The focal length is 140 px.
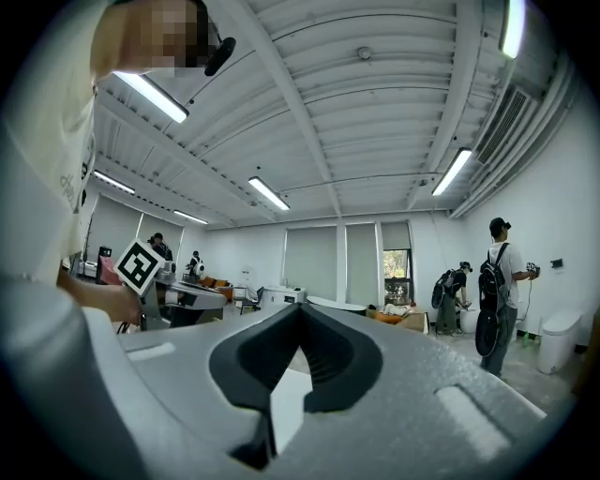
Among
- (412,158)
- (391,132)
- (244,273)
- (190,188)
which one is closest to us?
(391,132)

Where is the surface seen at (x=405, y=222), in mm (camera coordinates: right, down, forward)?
(2593, -364, 3038)

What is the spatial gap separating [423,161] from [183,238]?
698.9cm

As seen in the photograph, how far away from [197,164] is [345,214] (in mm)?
3179

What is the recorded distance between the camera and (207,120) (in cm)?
124.4

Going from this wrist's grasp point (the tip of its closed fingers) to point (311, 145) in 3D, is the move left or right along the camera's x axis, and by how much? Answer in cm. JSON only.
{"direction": "right", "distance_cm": 14.1}

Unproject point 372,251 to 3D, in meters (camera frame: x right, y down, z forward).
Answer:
(1.709, 0.341, 3.147)

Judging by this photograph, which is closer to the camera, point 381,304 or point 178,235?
point 381,304

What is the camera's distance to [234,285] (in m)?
4.246

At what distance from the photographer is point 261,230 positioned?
4.432m

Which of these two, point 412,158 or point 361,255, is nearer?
point 412,158

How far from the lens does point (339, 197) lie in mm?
2910

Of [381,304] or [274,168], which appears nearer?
[274,168]

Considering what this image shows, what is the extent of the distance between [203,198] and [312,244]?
3102mm

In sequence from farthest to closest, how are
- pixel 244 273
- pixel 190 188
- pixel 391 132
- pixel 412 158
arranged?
pixel 244 273, pixel 190 188, pixel 412 158, pixel 391 132

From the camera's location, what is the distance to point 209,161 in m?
1.962

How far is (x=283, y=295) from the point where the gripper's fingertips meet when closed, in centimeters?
327.4

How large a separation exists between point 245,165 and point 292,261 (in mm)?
2624

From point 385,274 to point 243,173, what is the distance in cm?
373.4

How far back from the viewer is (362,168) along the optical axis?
2027mm

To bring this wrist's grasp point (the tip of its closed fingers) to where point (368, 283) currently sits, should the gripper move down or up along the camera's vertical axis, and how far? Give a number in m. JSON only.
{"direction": "down", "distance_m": 1.010}

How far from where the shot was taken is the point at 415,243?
2735mm

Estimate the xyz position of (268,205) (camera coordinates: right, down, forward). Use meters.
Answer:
(-0.815, -0.807, 3.522)

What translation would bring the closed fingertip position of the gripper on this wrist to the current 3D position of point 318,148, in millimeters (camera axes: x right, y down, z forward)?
(230, -1171, 1503)

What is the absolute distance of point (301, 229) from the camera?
4.004 m

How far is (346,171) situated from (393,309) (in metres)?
2.282

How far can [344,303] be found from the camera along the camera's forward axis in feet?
9.684
